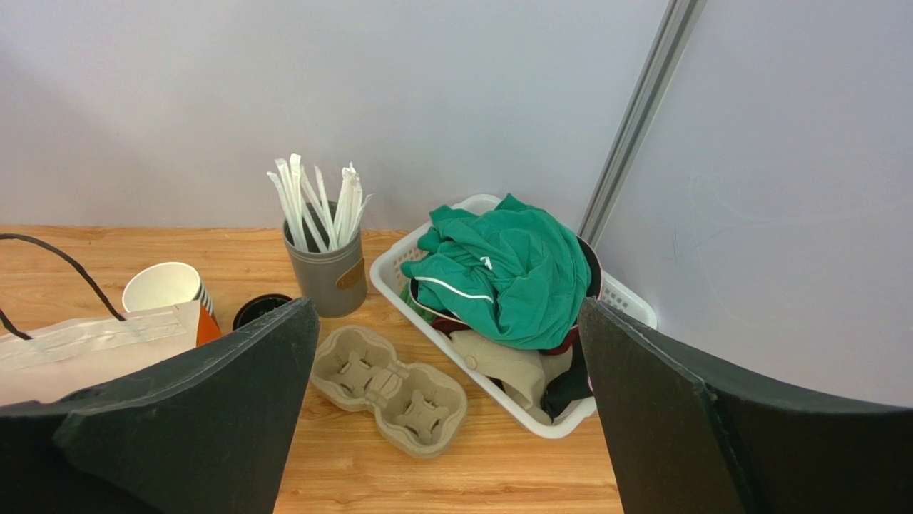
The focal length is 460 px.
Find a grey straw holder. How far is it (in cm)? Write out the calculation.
Pixel: (317, 283)
Edges: (294, 271), (363, 263)
Span in pixels = √((363 − 294)² + (271 − 263)²) = 69 px
Physical span ≈ 9.8 cm
Depth = focal length × physical span ÷ span in pixels = 460 × 9.8 ÷ 69 = 65.3 cm
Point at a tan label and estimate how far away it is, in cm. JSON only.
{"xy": [349, 278], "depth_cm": 67.2}
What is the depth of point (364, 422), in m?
0.623
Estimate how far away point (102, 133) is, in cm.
67.3
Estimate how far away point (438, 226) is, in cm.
67.3
